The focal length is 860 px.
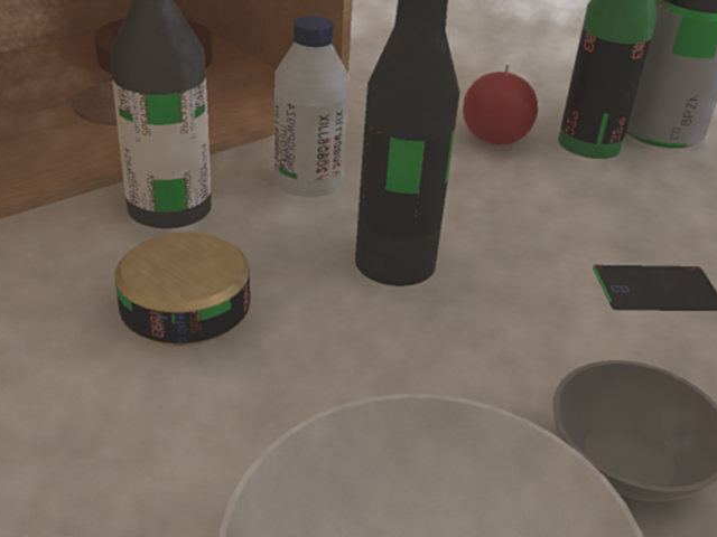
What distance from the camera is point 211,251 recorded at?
1.875 feet

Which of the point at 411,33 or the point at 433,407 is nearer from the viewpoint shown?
the point at 433,407

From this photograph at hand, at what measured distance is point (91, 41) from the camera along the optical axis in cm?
90.8

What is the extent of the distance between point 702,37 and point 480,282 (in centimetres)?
32.5

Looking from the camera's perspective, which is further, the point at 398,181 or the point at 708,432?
the point at 398,181

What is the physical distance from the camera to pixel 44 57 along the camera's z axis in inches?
34.18

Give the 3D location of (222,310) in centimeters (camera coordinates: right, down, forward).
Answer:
(-8.5, 2.6, 53.9)

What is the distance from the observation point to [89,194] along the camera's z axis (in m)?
0.685

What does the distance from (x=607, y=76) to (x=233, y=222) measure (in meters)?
0.346

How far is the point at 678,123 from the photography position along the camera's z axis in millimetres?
794

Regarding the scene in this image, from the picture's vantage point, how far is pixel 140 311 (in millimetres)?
531

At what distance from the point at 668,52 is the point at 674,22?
1.04 inches

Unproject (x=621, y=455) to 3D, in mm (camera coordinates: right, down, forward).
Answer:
(149, 107, 487)

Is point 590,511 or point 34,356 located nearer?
point 590,511

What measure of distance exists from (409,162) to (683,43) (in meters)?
0.348

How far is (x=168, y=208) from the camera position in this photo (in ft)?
2.106

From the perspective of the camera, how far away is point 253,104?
0.812 metres

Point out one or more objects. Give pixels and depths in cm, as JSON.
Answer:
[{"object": "bottle", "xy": [310, 112], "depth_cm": 65.8}, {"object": "bowl", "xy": [644, 429], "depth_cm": 50.4}, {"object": "can", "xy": [183, 288], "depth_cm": 53.7}, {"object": "card", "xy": [658, 288], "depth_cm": 62.7}]
